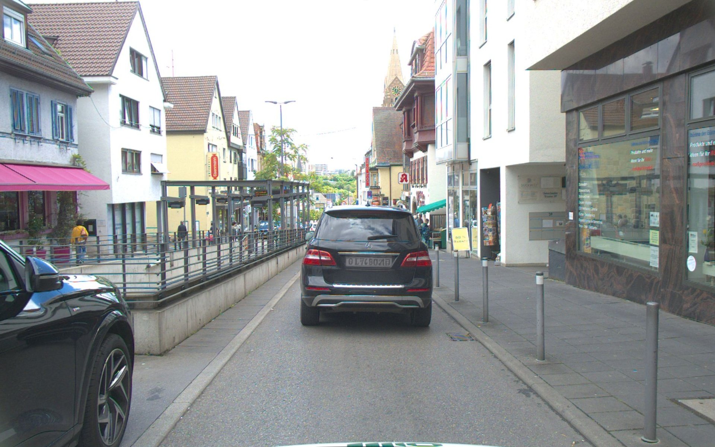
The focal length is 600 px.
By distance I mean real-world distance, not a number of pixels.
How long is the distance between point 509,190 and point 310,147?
2076 cm

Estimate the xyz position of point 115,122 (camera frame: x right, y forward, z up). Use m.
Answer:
(-12.57, 30.46, 4.71)

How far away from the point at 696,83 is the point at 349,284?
543 cm

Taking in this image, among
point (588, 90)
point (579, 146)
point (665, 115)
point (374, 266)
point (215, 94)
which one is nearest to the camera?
point (374, 266)

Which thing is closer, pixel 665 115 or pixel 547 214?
pixel 665 115

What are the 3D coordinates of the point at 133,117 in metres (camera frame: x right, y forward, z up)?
(-12.75, 33.27, 5.39)

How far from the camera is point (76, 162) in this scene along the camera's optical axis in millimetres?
26592

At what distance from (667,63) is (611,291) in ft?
13.3

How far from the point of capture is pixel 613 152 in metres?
12.4

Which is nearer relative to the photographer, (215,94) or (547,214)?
(547,214)

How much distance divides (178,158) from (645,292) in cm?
4543

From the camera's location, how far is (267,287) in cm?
1371

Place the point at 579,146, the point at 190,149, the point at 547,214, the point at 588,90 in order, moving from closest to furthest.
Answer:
the point at 588,90 < the point at 579,146 < the point at 547,214 < the point at 190,149

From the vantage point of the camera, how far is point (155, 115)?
122ft

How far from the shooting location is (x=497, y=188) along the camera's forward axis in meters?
21.3

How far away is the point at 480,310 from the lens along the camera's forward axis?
10.2m

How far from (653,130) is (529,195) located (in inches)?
348

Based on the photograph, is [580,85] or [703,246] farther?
[580,85]

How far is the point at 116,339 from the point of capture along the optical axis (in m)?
3.85

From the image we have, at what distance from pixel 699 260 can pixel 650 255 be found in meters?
1.29

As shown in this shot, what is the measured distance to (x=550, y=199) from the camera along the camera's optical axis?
18.2m

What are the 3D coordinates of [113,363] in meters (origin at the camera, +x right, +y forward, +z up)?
(-1.55, 3.71, -0.84)

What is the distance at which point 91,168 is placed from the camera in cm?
3006
